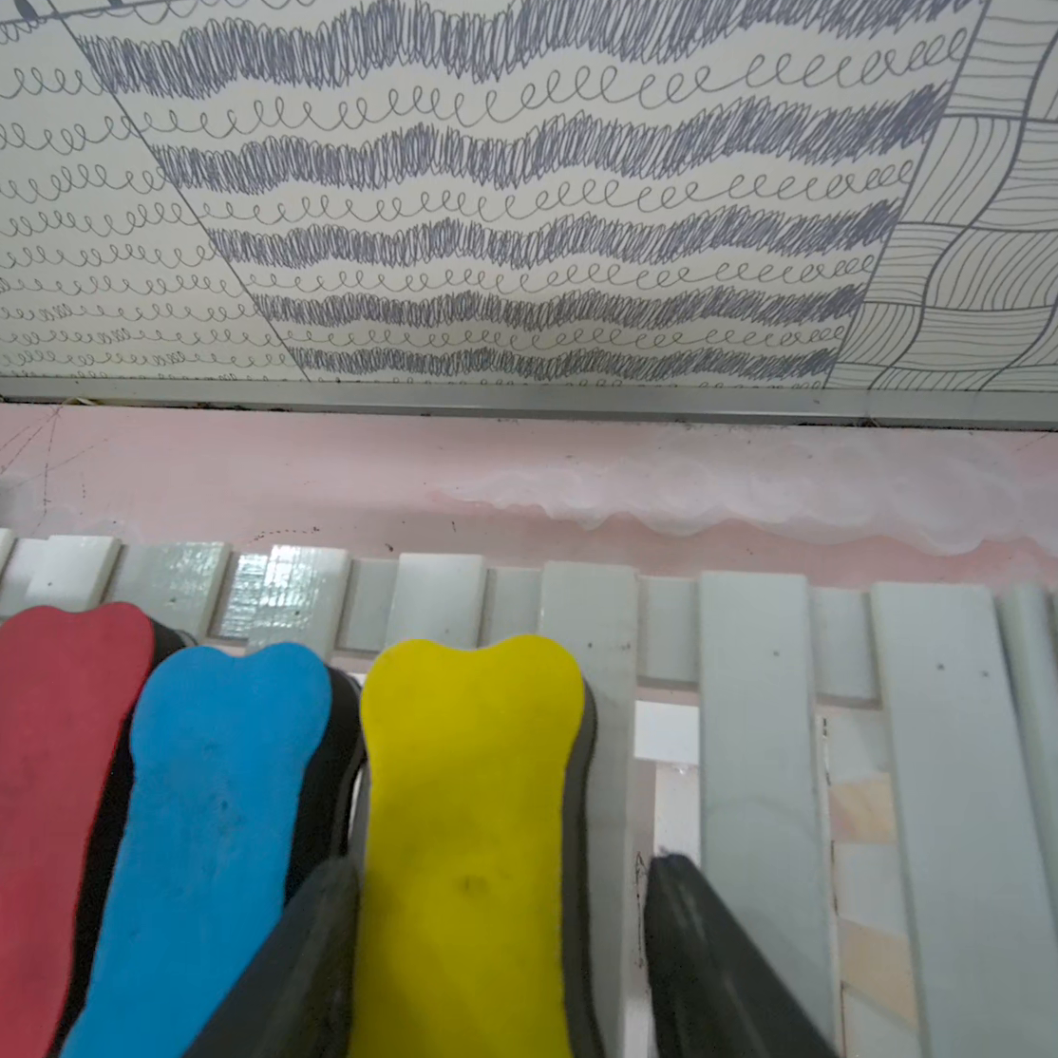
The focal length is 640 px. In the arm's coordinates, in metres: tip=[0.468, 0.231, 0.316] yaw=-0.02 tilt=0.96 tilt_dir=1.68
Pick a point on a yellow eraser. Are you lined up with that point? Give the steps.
Yellow eraser: at (471, 811)
Going straight down, the gripper lands at: (499, 892)
Offset right in the picture ~ -0.003 m
Offset up in the picture ~ 0.010 m
Picture right, in the arm's axes = (cos(yaw), sin(yaw)) = (cos(-0.02), sin(-0.02)) = (1.000, -0.020)
Picture up, in the arm's axes = (-sin(yaw), cos(yaw)) = (0.020, 1.000)
Move = offset right * picture right + offset up * picture up = -0.003 * (1.000, -0.020) + 0.010 * (0.020, 1.000) = (-0.003, 0.010) m
New position = tip + move = (0.468, 0.231) + (-0.003, 0.010) = (0.465, 0.241) m
Length of the move = sqrt((-0.003)**2 + 0.010**2) = 0.010 m
Lined up (within 0.02 m)? 0.010 < 0.02, so yes
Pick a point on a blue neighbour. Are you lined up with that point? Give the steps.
Blue neighbour: at (206, 838)
Going straight down, the gripper lands at: (499, 892)
Offset right in the picture ~ -0.047 m
Offset up in the picture ~ 0.007 m
Picture right, in the arm's axes = (cos(yaw), sin(yaw)) = (cos(-0.02), sin(-0.02)) = (1.000, -0.020)
Picture up, in the arm's axes = (-sin(yaw), cos(yaw)) = (0.020, 1.000)
Move = offset right * picture right + offset up * picture up = -0.047 * (1.000, -0.020) + 0.007 * (0.020, 1.000) = (-0.047, 0.008) m
New position = tip + move = (0.468, 0.231) + (-0.047, 0.008) = (0.421, 0.239) m
Length of the move = sqrt((-0.047)**2 + 0.008**2) = 0.048 m
Lined up (within 0.02 m)? 0.048 >= 0.02, so no
